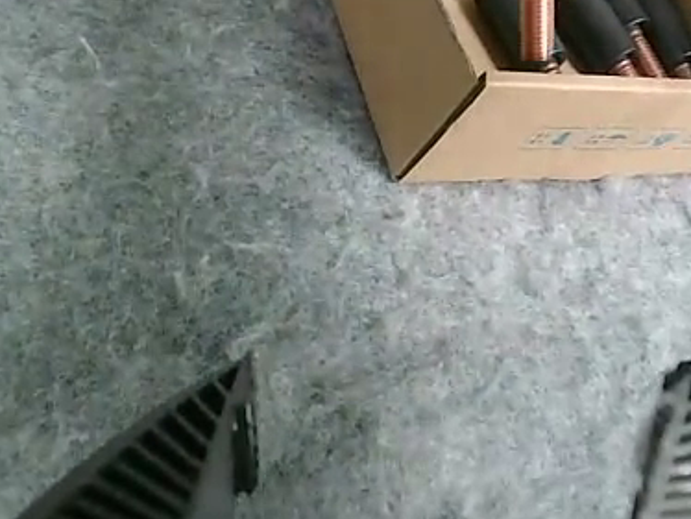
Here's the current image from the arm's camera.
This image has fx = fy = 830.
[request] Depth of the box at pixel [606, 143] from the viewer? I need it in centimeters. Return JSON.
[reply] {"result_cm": 26.5}
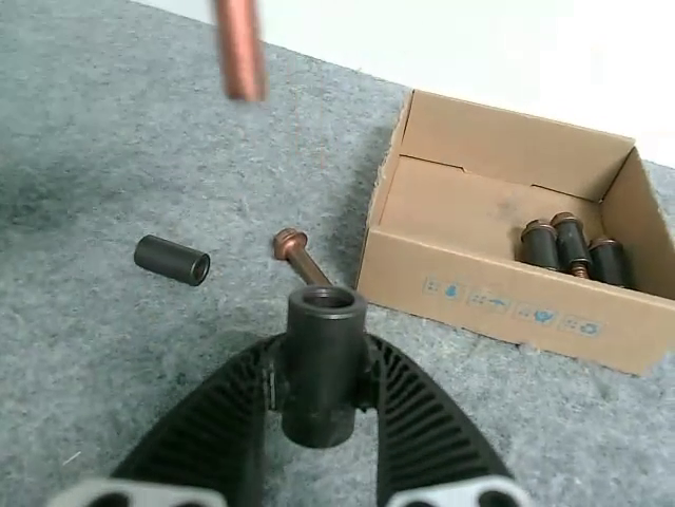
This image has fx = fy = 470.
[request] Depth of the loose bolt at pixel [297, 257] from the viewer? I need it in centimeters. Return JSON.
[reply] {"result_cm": 25.6}
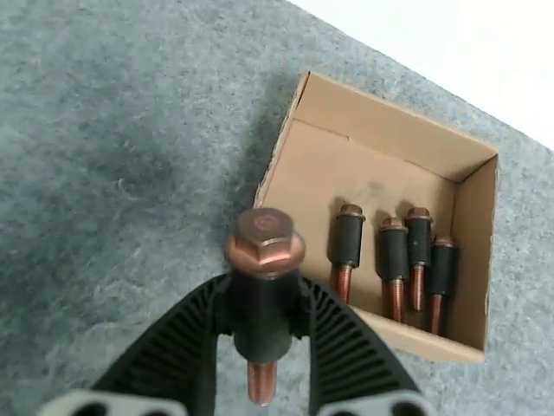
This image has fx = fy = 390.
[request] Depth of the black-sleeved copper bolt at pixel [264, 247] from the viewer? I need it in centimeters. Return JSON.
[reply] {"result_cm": 9.8}
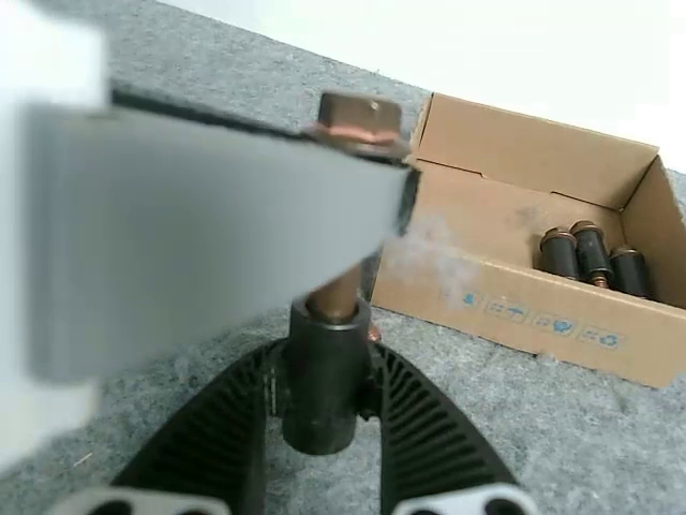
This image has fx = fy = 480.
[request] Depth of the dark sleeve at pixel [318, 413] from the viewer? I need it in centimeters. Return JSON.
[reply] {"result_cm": 11.4}
